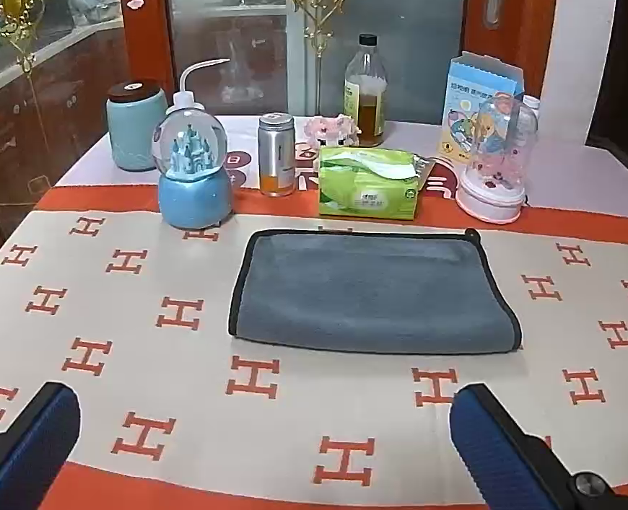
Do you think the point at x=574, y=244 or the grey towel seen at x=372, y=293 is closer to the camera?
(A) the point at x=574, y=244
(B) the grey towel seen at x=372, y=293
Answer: B
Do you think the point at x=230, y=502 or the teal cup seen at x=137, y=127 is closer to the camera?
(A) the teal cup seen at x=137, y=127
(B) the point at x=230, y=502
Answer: B
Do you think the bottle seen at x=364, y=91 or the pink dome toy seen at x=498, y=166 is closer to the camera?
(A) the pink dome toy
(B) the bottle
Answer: A
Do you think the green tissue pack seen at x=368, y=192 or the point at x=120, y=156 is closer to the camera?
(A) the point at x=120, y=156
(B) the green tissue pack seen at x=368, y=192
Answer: B
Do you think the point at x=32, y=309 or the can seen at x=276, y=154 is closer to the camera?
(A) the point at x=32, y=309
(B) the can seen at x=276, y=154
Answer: A
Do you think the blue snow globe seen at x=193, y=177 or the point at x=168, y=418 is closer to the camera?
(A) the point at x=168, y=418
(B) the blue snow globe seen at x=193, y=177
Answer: A
